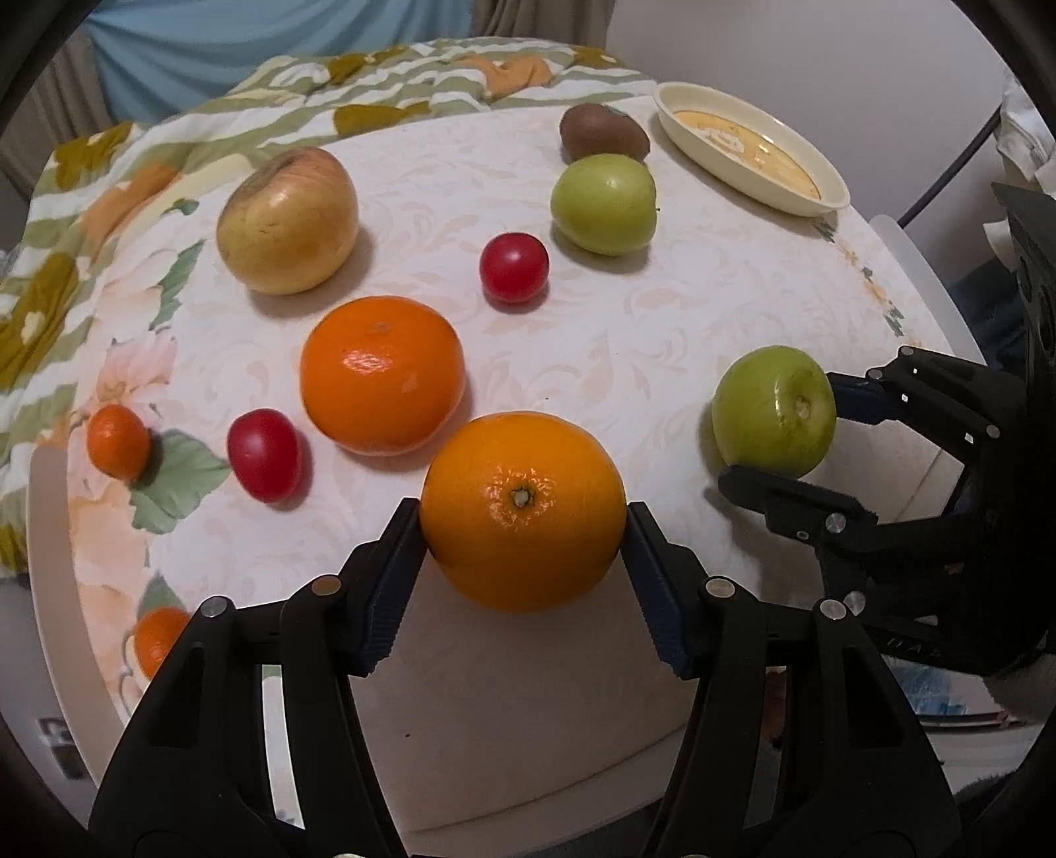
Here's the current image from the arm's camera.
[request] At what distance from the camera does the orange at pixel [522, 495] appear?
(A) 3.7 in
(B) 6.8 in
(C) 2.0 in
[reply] A
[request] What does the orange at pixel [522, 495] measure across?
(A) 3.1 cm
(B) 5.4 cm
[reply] B
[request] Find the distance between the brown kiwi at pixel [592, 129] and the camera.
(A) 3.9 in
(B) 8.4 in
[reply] B
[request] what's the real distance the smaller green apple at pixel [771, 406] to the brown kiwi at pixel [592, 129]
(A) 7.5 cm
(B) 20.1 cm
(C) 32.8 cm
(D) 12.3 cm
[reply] B
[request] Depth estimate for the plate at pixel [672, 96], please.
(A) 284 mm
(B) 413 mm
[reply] A
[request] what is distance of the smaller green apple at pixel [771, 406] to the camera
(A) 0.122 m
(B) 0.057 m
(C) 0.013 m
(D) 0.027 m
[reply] A
